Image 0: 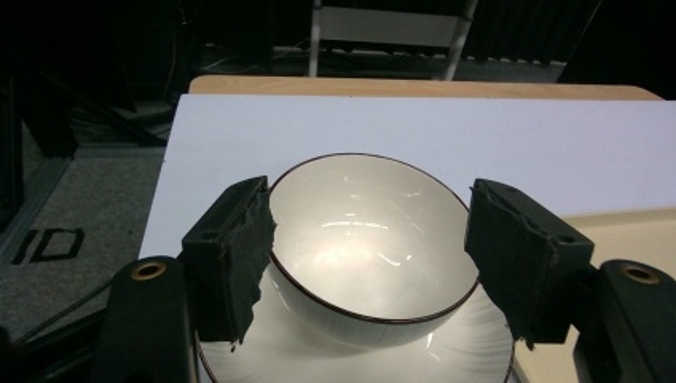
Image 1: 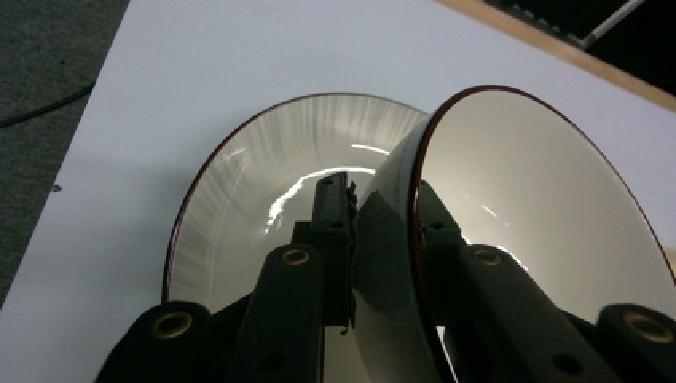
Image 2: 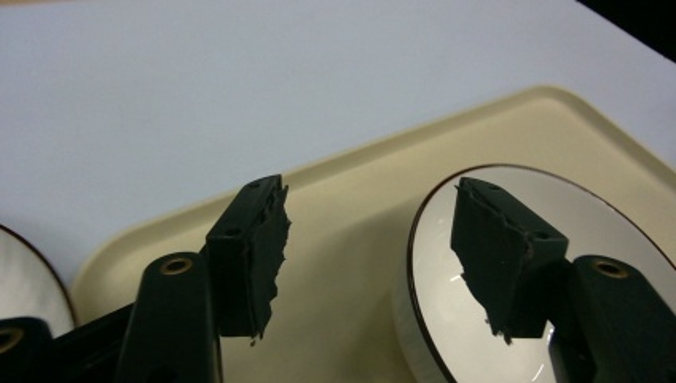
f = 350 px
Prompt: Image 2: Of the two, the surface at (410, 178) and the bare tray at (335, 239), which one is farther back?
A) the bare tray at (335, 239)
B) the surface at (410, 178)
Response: B) the surface at (410, 178)

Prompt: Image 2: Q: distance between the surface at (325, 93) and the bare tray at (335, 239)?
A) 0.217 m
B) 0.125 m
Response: B) 0.125 m

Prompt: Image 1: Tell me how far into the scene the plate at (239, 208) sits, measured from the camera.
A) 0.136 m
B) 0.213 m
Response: A) 0.136 m

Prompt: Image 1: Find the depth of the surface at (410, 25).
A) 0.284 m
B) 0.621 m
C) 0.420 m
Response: A) 0.284 m

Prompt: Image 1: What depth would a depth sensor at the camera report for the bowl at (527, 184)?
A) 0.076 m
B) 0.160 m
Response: B) 0.160 m

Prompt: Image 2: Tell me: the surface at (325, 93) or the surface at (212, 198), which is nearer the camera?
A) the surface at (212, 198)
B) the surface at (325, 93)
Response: A) the surface at (212, 198)

